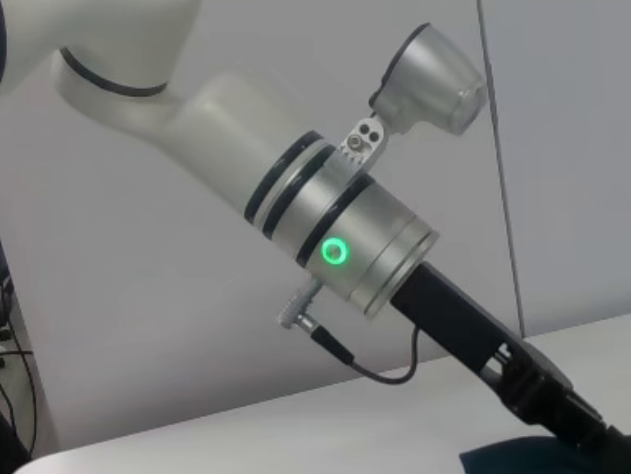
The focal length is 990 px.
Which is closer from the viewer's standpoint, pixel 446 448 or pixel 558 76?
pixel 446 448

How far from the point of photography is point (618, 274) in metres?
0.876

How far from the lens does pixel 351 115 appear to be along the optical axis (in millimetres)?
811

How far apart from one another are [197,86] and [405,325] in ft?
0.878

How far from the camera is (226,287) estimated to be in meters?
0.822

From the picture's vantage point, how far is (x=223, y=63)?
2.568 feet

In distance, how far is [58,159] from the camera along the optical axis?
2.549 feet

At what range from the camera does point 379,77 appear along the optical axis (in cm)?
80.7

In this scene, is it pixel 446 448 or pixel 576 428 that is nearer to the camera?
pixel 576 428

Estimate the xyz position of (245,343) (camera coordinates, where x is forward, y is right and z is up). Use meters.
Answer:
(0.835, -0.059, -0.090)

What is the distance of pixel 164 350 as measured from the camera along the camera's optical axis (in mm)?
825

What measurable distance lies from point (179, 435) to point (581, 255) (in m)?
0.380

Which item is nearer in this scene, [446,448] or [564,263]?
[446,448]

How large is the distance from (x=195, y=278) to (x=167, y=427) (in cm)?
12.2

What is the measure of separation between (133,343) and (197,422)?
3.36 inches

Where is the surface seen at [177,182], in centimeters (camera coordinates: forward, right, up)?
(79.6, -10.8, 4.2)

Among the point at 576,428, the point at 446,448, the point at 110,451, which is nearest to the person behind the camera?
the point at 576,428

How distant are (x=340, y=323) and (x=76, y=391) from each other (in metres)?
0.224

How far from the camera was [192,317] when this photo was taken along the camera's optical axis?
0.823 metres

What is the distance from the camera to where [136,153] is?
78.6 cm

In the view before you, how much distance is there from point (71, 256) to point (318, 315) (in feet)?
0.677

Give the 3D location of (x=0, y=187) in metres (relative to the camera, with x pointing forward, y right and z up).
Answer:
(0.775, -0.237, 0.036)

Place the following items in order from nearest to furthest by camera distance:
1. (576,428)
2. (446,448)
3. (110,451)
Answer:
(576,428) < (446,448) < (110,451)
